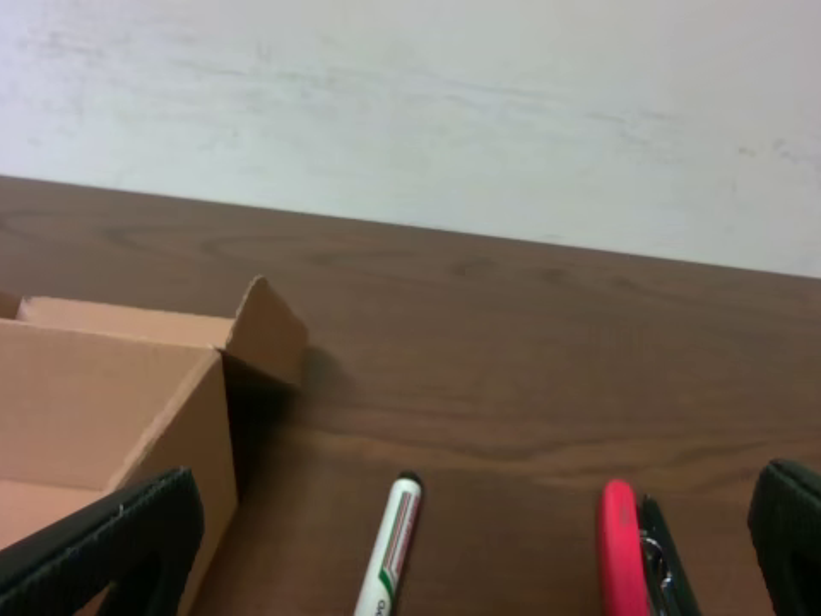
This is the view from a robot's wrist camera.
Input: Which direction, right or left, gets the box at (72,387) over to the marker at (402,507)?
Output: right
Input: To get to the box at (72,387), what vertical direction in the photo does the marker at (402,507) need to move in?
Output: up
